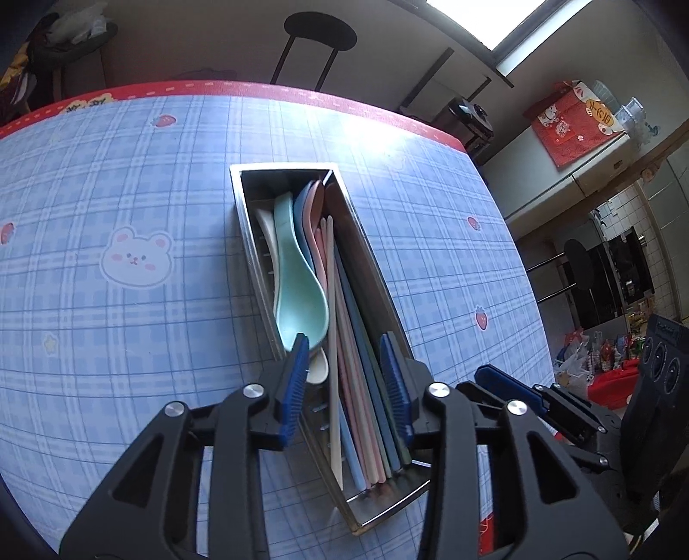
**Question:** Estimate how far from the lens the point at (546, 190) is.
**Answer:** 47.2 inches

**Question:** Estimate how far from the lens the point at (404, 107) is.
**Answer:** 46.0 inches

**Question:** Estimate how far from the lens the point at (160, 187) is.
**Answer:** 7.2 inches

**Question:** Estimate how far from the lens the point at (369, 420) is.
**Answer:** 7.1 inches

**Question:** Estimate how far from the lens the point at (466, 178) is.
**Answer:** 16.9 inches

**Question:** Estimate how far from the lens the point at (201, 219) is.
**Answer:** 7.6 inches

**Question:** What's the as-the-crow-flies distance from the point at (201, 219) to the point at (404, 107)?
**Answer:** 53.6 inches

